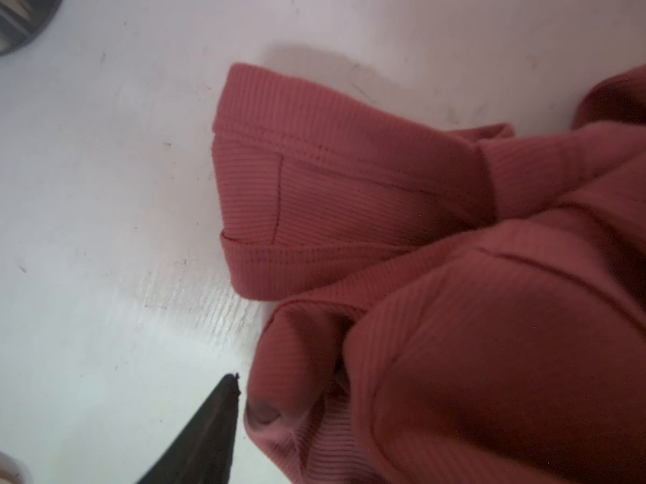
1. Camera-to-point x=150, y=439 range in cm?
13 centimetres
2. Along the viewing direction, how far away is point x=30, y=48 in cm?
9 centimetres
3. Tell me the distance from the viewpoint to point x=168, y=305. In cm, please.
11 centimetres
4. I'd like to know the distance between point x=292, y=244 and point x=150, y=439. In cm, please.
12 centimetres
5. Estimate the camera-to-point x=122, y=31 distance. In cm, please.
9 centimetres
